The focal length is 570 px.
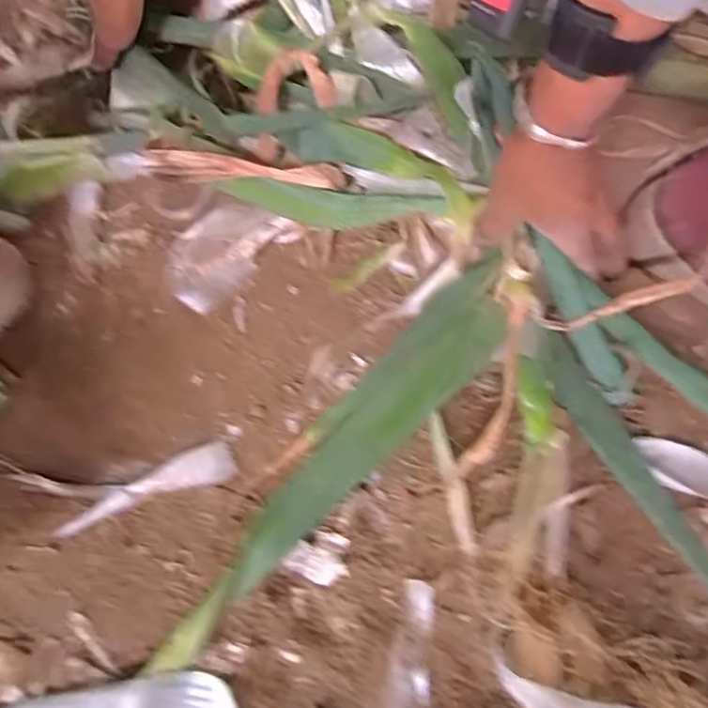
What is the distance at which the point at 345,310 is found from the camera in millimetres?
423

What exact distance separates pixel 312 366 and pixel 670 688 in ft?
0.941

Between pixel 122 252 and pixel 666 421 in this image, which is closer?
pixel 666 421

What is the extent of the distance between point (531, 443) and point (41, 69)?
48.9 cm

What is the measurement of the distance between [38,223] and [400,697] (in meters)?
0.430

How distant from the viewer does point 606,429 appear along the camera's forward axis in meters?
0.392

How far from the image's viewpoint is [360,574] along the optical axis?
0.364 m

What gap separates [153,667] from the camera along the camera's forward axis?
0.342m

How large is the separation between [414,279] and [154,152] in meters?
0.198

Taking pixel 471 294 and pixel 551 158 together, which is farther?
pixel 471 294

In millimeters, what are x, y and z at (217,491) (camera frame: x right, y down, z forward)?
(-92, 93, 385)

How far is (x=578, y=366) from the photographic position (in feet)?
1.323

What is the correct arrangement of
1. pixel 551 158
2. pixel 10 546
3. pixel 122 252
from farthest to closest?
pixel 122 252 → pixel 10 546 → pixel 551 158

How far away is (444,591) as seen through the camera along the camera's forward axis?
354 mm

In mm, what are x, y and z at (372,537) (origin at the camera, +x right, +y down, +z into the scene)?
(12, 119, 370)

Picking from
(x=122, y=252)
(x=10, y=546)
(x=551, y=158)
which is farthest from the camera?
(x=122, y=252)

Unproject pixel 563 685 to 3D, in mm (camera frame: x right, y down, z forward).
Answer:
(113, 179, 308)

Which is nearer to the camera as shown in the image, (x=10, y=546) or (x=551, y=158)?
(x=551, y=158)

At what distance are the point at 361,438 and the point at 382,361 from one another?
5.8cm

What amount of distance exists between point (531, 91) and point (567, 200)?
0.071m

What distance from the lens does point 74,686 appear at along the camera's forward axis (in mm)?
349

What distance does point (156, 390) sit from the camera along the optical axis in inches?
16.44

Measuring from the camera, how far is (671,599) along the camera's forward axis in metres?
0.357
